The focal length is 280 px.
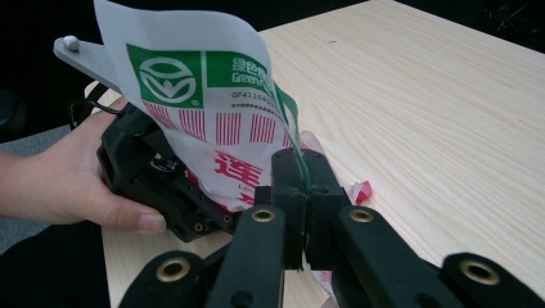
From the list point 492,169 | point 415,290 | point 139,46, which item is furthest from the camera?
point 492,169

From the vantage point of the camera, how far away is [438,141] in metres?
0.292

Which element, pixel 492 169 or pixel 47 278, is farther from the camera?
pixel 47 278

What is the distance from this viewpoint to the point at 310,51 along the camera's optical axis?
442 millimetres

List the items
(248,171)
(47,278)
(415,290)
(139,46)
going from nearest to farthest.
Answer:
(415,290)
(139,46)
(248,171)
(47,278)

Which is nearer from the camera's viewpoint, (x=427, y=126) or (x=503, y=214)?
(x=503, y=214)

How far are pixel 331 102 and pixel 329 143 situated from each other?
0.241ft

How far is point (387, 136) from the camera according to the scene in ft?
0.989

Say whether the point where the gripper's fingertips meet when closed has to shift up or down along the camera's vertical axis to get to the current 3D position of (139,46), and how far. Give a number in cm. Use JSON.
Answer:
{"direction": "up", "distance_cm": 3.8}

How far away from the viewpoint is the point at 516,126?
0.988 ft

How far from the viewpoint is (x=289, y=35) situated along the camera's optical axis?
1.598 feet

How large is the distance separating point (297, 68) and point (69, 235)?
0.367m

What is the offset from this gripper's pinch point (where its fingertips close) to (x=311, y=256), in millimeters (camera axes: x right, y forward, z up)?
(3, -32, -23)

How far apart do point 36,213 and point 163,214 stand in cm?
8.5

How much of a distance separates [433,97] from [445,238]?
196 mm

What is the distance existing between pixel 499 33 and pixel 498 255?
186.7cm

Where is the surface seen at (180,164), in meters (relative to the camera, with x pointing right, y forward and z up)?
(-0.059, 0.180, -0.007)

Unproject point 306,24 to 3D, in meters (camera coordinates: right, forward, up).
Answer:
(0.064, 0.514, 0.238)

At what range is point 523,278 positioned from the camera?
0.197 m

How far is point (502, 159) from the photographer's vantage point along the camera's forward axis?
0.270 metres

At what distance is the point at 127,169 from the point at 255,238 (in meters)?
0.128

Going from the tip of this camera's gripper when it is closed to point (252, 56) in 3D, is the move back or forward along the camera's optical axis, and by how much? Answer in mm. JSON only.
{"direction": "back", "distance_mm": 29}

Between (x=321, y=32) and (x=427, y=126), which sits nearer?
(x=427, y=126)

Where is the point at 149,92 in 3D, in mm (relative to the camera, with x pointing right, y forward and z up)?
(-50, 115, 26)

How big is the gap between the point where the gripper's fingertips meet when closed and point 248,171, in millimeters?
28

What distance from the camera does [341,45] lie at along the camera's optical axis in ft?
1.480

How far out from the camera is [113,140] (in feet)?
0.525
